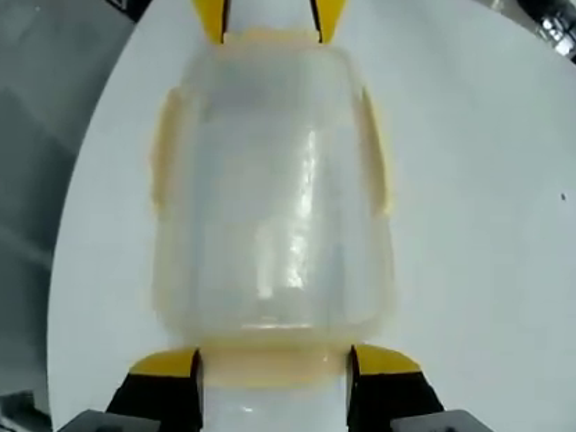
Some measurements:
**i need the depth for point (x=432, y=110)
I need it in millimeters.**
280 mm.

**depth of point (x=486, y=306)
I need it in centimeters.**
21.8 cm.

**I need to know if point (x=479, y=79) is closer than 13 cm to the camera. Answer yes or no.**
No.

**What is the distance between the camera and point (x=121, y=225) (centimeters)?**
20.8 cm.

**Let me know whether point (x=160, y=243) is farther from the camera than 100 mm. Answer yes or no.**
Yes.

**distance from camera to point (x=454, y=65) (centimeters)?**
31.7 cm.

